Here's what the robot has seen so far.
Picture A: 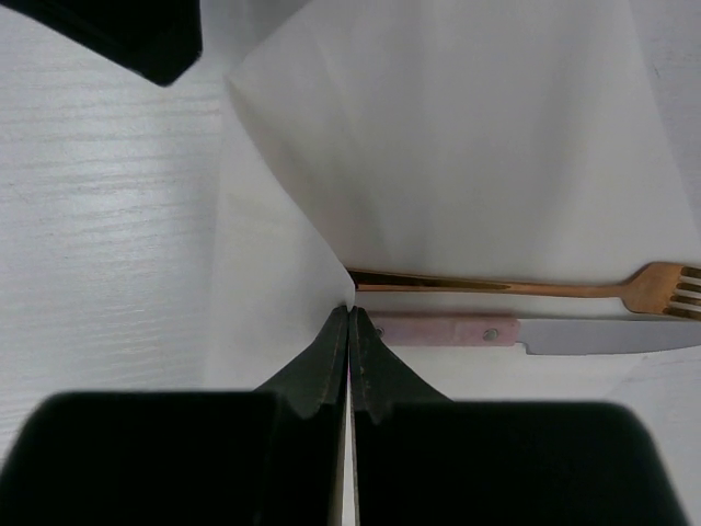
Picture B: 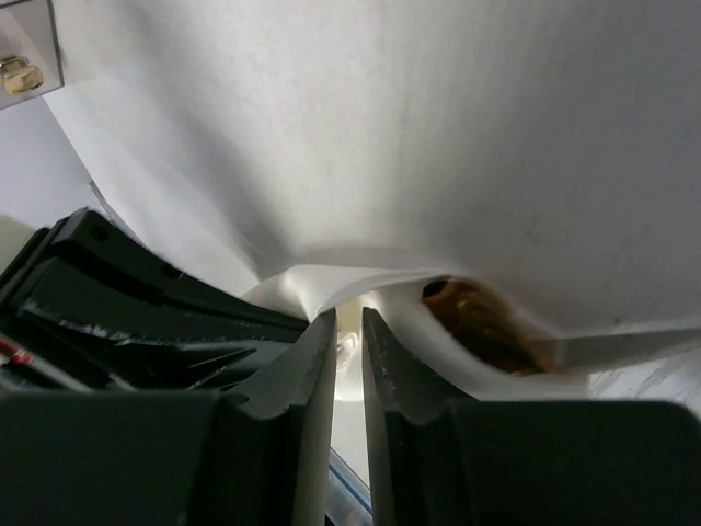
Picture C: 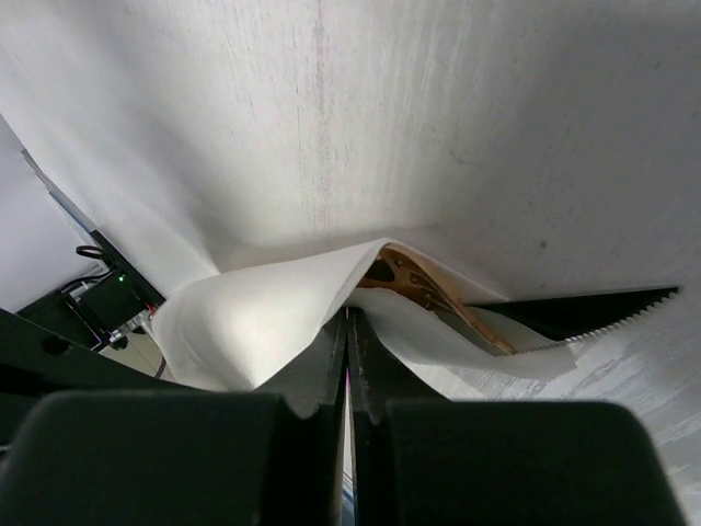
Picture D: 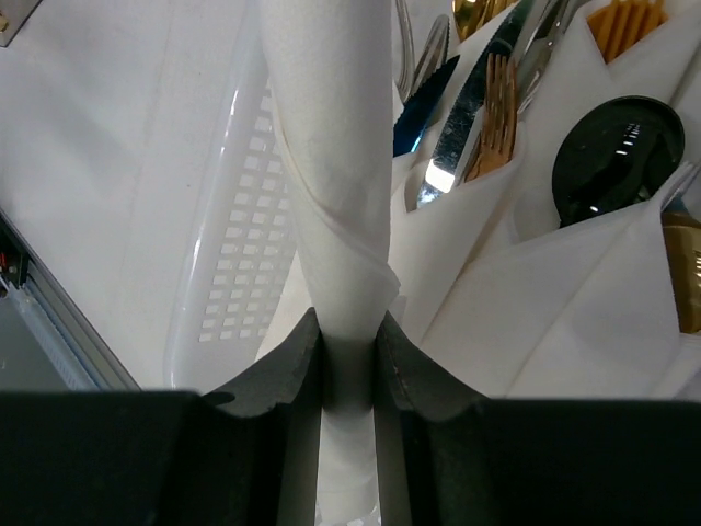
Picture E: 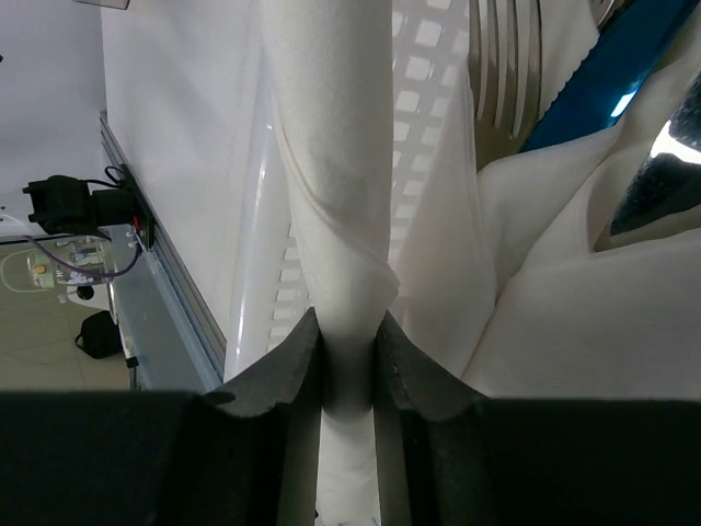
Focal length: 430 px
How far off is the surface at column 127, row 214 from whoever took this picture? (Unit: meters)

0.733 m

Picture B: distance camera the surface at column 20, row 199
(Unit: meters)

0.647 m

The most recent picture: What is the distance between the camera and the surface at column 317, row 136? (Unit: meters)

0.094 m

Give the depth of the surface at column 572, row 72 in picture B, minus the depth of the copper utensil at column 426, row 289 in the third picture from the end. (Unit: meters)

-0.050 m

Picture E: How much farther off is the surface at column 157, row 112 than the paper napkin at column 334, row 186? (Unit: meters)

0.489 m

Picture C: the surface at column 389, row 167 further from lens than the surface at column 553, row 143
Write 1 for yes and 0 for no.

1

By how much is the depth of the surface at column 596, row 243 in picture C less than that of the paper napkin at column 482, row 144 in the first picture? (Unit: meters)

0.071 m

